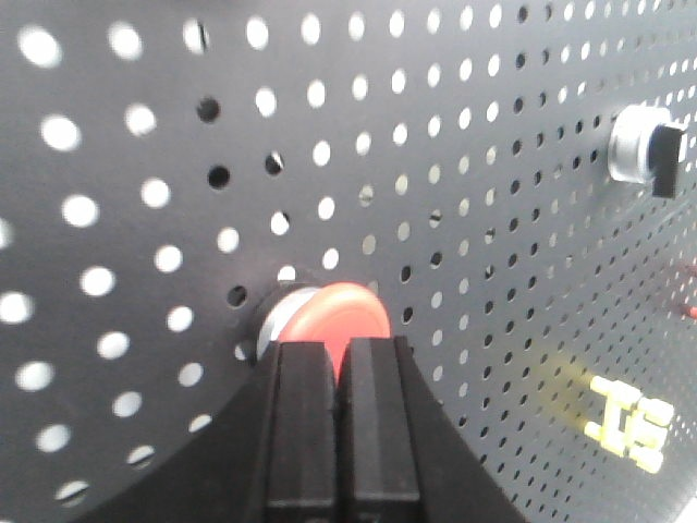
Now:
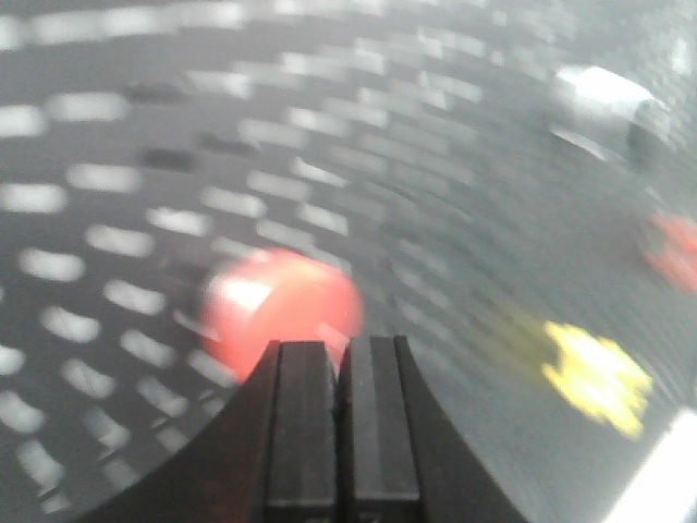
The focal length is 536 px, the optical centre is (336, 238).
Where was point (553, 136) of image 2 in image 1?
[604, 174]
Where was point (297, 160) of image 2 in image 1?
[354, 182]
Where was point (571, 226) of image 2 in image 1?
[617, 270]
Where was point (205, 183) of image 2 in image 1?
[257, 202]
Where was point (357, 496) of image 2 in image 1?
on the gripper
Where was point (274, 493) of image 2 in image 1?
on the gripper
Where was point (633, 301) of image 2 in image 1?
[672, 353]
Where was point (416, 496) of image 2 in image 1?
on the gripper
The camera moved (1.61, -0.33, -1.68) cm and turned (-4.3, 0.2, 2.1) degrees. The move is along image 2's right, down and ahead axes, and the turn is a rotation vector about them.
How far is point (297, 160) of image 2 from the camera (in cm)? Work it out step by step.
Same point in image 1: (354, 182)
Lens distortion: small
With the camera's turn undone = (354, 182) rotated by (4.3, -0.2, -2.1) degrees = (349, 140)
Shift in x = 349 - 297 = 52 px
Pixels from centre = 349 - 336 = 13 px
Depth = (focal length * move right - pixels from centre * move ahead) / shift = (536 * 1.61 - 13 * (-1.68)) / 52 = (862.96 - (-21.84)) / 52 = 884.8 / 52 = 17.0 cm
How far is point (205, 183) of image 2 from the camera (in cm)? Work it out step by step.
Same point in image 1: (257, 202)
Lens distortion: small
With the camera's turn undone = (257, 202) rotated by (4.3, -0.2, -2.1) degrees = (252, 164)
Shift in x = 252 - 205 = 47 px
Pixels from centre = 252 - 336 = -84 px
Depth = (focal length * move right - pixels from centre * move ahead) / shift = (536 * 1.61 - (-84) * (-1.68)) / 47 = (862.96 - 141.12) / 47 = 721.84 / 47 = 15.4 cm
